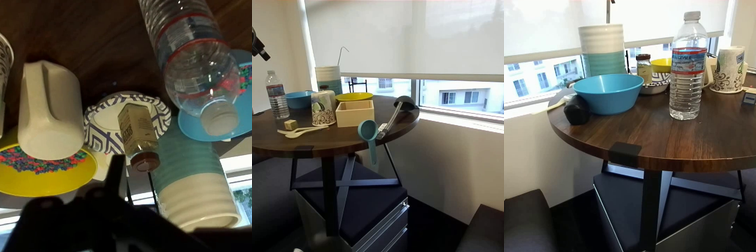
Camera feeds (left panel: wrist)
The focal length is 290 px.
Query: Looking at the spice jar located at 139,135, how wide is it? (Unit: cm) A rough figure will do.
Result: approximately 5 centimetres
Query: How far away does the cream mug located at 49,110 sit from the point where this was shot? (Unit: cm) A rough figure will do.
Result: approximately 34 centimetres
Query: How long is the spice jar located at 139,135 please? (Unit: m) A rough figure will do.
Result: approximately 0.10 metres
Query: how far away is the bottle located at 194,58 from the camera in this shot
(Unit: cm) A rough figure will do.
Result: approximately 25 centimetres
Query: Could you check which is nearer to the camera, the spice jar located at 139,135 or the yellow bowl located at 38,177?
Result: the spice jar
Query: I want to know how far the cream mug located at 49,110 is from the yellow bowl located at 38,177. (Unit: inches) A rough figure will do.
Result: approximately 9 inches
